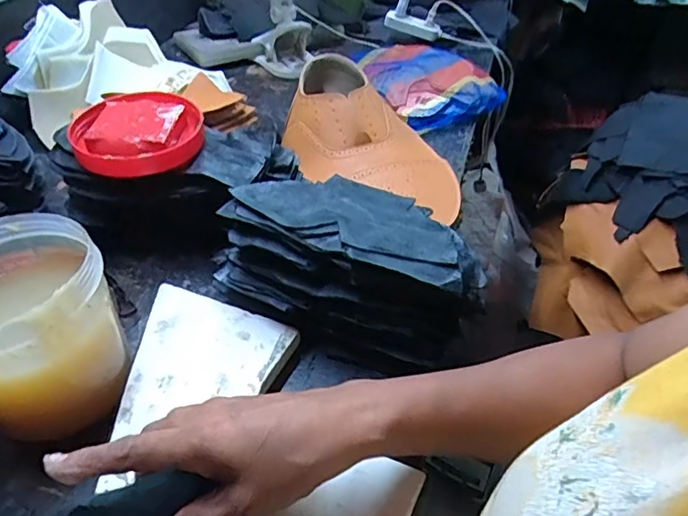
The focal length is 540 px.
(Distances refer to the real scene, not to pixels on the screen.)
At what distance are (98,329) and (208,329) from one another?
0.099 m

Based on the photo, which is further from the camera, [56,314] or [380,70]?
[380,70]

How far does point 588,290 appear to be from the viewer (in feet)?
3.115

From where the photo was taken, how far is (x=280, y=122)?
0.798 meters

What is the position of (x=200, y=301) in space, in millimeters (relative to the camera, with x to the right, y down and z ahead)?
(-129, 39, 484)

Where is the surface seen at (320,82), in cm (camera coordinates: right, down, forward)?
(-3.2, -24.5, 74.9)

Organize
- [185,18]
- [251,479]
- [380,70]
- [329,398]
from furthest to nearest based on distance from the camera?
[185,18] → [380,70] → [329,398] → [251,479]

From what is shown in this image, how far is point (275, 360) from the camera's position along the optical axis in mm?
428

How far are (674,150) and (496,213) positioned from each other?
42.0cm

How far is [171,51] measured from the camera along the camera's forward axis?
1.019m

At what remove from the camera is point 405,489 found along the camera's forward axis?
34.5 cm

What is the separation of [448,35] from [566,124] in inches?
32.09

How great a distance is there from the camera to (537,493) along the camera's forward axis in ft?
0.704

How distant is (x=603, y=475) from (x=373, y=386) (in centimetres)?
14.3

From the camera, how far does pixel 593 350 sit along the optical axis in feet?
1.137

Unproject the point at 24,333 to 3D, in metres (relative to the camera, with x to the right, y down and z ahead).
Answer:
(-0.196, 0.046, 0.330)

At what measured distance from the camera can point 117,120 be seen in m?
0.510

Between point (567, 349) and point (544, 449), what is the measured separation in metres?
0.142

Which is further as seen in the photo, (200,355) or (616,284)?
(616,284)

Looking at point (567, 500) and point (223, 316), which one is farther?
point (223, 316)

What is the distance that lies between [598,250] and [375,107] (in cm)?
49.4

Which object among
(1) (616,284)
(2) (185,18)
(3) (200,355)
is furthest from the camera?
(2) (185,18)

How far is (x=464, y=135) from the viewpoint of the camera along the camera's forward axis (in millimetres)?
732
